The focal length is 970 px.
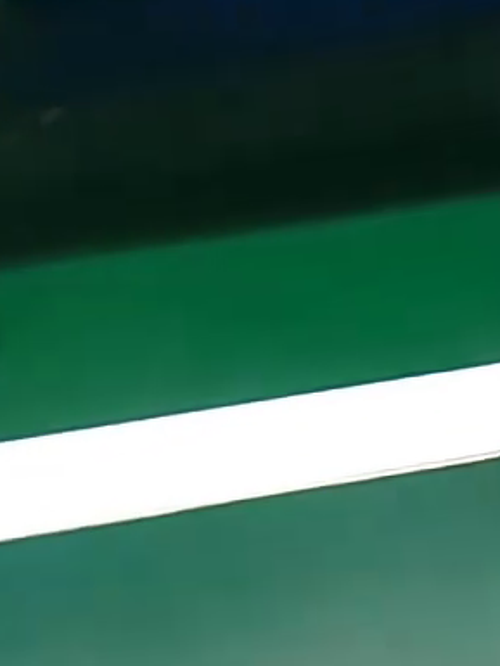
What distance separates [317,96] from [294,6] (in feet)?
0.20

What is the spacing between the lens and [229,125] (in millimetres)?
685

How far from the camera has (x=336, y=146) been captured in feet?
2.23

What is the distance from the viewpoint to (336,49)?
65.7cm

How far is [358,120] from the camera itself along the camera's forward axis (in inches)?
26.44

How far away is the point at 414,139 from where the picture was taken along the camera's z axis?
66.8 cm

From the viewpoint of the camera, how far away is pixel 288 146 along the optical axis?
2.244ft

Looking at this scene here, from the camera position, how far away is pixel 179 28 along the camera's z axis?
66.3cm

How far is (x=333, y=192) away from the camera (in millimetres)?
685

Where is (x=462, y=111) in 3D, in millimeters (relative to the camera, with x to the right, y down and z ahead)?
(146, -152, 667)

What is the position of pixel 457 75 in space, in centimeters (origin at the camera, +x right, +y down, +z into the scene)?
(14.2, -17.6, 66.4)

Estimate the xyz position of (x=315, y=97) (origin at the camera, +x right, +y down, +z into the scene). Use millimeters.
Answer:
(45, -162, 670)

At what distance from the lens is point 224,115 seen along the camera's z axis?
0.68 metres

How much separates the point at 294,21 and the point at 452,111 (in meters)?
0.12

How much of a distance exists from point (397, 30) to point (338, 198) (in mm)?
118
